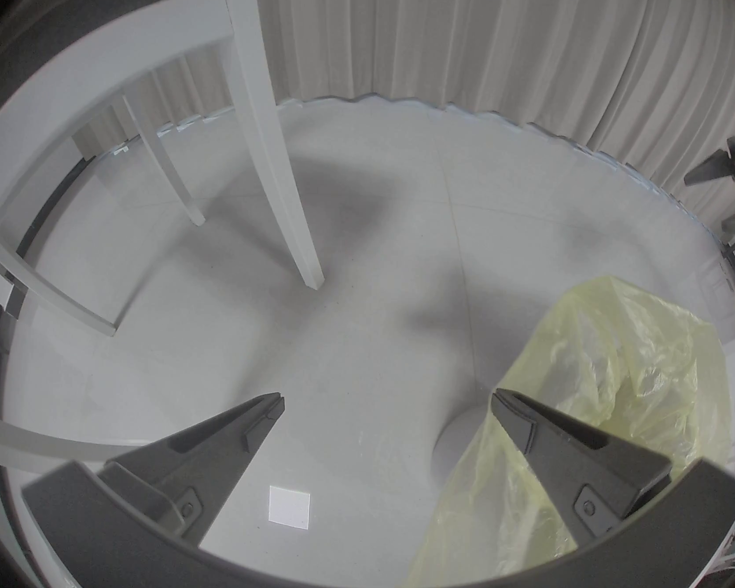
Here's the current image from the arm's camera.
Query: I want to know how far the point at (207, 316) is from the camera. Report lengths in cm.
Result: 37.1 centimeters
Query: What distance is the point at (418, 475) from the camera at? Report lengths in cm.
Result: 26.0 centimeters
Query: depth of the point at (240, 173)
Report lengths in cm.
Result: 57.8 centimeters
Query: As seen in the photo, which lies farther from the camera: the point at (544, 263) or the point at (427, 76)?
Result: the point at (427, 76)
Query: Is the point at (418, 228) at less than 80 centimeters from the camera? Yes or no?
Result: yes
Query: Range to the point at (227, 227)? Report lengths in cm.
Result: 47.1 centimeters
